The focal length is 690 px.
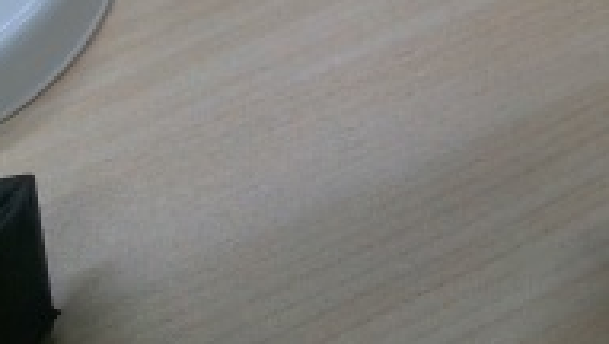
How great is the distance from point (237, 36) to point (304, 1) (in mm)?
14

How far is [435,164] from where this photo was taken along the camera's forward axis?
4.42 inches

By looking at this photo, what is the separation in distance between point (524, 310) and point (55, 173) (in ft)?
0.25

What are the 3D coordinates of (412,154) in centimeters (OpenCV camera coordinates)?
(1.8, -0.3, 11.3)

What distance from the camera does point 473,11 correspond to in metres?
0.13

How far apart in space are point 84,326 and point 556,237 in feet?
0.24

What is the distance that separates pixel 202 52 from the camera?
0.12 metres

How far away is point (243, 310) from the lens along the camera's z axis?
4.02 inches

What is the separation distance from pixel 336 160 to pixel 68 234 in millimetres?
44

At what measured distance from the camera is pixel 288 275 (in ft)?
0.34

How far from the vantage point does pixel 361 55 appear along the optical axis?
4.78 inches

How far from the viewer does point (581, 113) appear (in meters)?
0.12

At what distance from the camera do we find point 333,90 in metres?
0.12

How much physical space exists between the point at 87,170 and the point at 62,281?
1.9 cm

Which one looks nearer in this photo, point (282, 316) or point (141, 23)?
point (282, 316)

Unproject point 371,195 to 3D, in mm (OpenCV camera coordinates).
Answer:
(11, 4, 110)

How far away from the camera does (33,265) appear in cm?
8.3

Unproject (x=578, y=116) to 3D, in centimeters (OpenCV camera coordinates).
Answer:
(4.6, -0.9, 11.6)

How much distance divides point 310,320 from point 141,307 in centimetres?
2.5
